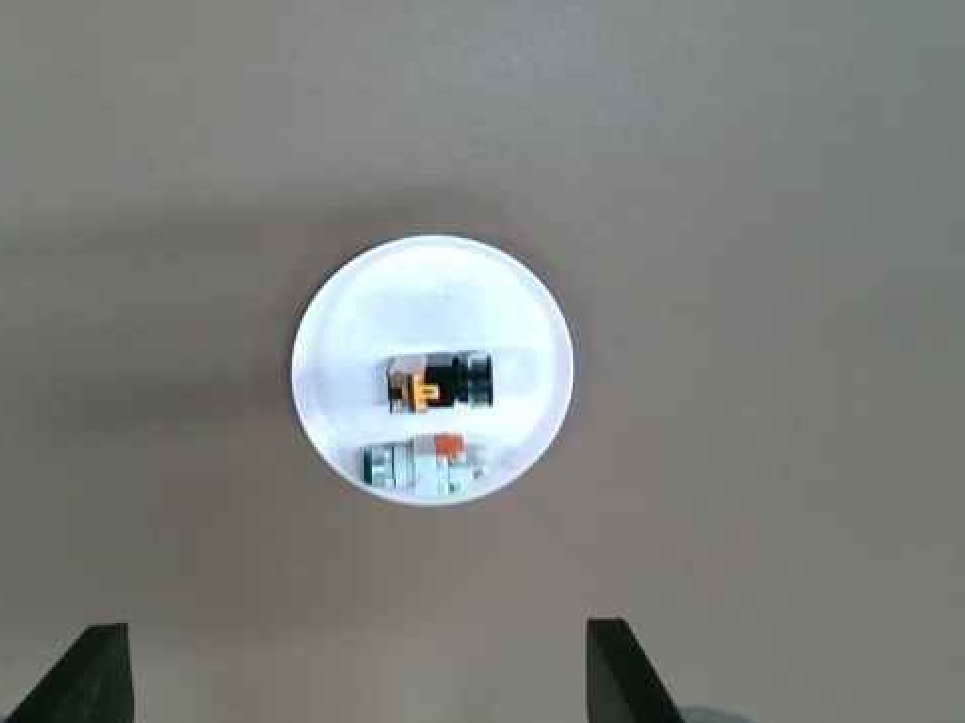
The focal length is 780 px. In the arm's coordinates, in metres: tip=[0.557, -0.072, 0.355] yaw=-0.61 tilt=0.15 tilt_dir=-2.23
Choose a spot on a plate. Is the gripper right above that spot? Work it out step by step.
Plate: pixel (419, 295)
Where the gripper would land: (389, 298)
Error right in the image ≈ 0.019 m
Error up in the image ≈ 0.001 m
Image right, in the arm's axes = (cos(yaw), sin(yaw)) = (cos(-0.61), sin(-0.61)) = (0.820, -0.573)
Image up, in the arm's axes = (-sin(yaw), cos(yaw)) = (0.573, 0.820)
Move = error right × image right + error up × image up = 0.019 × (0.820, -0.573) + 0.001 × (0.573, 0.820) = (0.016, -0.010) m
New position = tip + move = (0.557, -0.072) + (0.016, -0.010) = (0.573, -0.082) m
Length of the move = √(0.016² + (-0.010)²) = 0.019 m
Lined up (within 0.02 m)? 0.019 < 0.02, so yes
